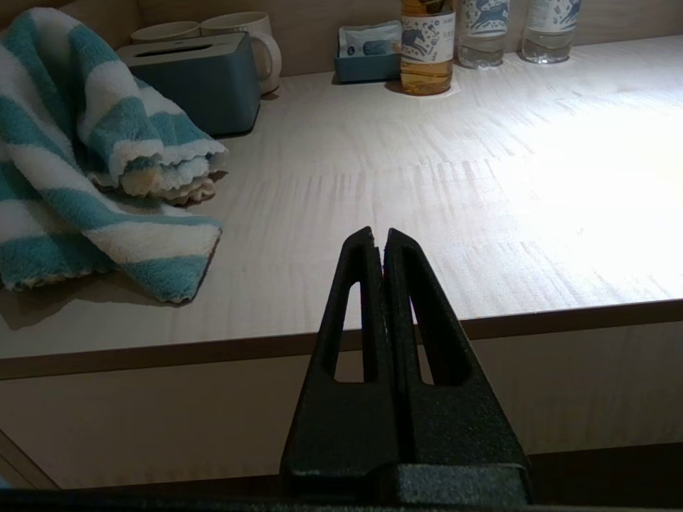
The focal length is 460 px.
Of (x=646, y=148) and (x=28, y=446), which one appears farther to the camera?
(x=646, y=148)

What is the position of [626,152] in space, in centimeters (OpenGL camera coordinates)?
(26.0, 9.5, -42.1)

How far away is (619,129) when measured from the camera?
0.462 meters

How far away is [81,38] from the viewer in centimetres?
31.2

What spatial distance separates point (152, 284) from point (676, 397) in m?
0.375

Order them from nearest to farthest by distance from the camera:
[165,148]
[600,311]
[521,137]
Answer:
[600,311], [165,148], [521,137]

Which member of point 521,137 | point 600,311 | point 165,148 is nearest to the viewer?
point 600,311

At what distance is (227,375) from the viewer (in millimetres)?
296

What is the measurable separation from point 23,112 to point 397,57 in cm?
46.8

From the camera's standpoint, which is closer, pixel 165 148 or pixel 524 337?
pixel 524 337

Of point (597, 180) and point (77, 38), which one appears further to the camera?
point (597, 180)

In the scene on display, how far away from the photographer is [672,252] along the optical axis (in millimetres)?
308

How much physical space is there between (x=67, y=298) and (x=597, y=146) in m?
0.472

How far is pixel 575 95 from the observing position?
0.541 metres

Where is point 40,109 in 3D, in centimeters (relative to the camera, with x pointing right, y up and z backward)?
(-20.8, 10.1, -31.4)

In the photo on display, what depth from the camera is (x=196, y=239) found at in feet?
1.131

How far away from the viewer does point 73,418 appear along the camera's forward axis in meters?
0.315

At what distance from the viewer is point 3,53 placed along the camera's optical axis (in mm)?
288

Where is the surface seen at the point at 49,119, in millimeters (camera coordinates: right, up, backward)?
(-208, 97, -325)

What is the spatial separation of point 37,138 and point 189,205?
0.141 m

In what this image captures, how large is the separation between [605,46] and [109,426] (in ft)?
2.580

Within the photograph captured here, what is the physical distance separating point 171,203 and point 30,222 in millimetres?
126

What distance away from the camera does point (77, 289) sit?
337mm
